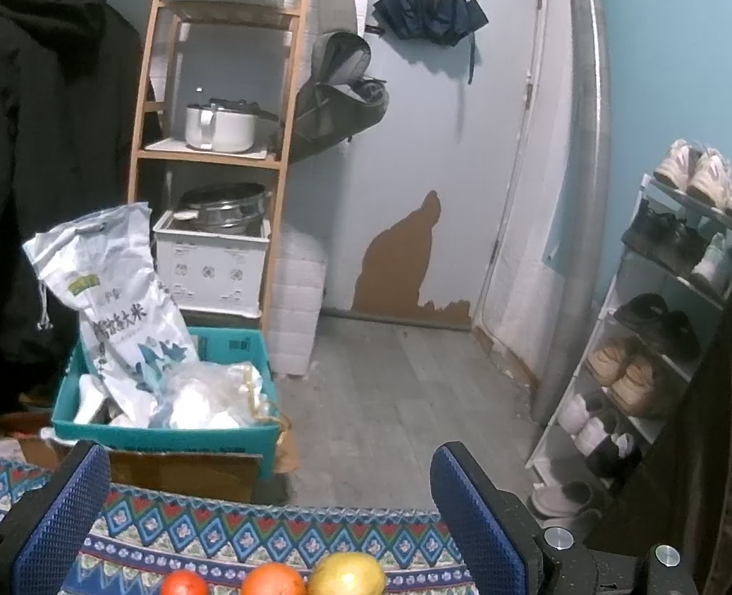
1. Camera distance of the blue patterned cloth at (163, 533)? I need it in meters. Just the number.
0.382
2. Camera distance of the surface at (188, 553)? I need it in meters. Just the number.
0.375
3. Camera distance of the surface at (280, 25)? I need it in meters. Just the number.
0.869
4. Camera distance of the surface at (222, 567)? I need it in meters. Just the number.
0.375
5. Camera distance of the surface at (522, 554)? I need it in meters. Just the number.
0.071
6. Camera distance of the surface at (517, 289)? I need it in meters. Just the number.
1.779
